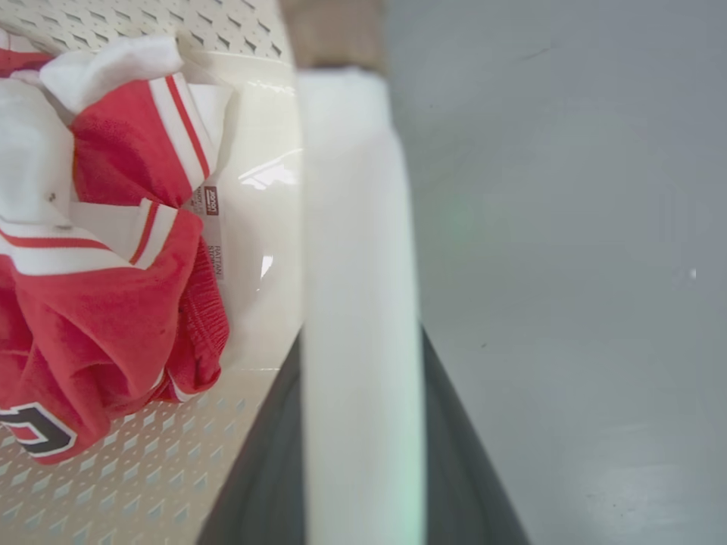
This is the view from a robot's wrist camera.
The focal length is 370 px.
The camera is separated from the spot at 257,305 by 21.0 centimetres.
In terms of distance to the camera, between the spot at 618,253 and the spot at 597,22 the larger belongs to the spot at 618,253.
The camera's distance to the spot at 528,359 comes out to 19.9 centimetres.
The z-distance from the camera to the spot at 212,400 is 21.5 centimetres.
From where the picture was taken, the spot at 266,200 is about 19.3 centimetres away.
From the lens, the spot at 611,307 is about 18.4 centimetres away.
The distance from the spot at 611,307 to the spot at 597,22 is 12.7 centimetres.
